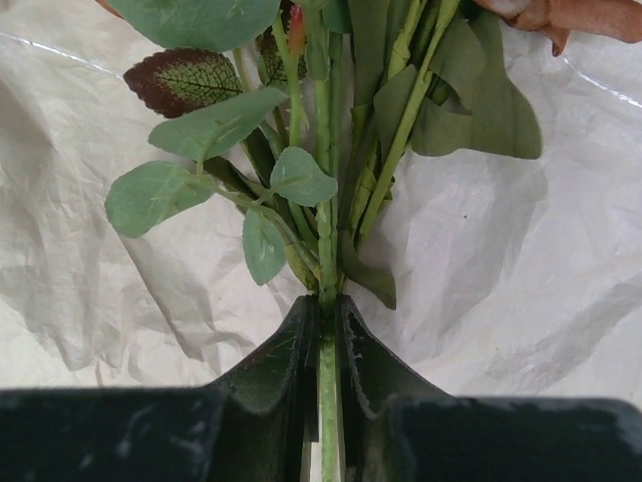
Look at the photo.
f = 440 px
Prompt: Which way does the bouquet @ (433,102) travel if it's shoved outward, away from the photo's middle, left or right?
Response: right

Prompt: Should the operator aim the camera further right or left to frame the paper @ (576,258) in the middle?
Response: right

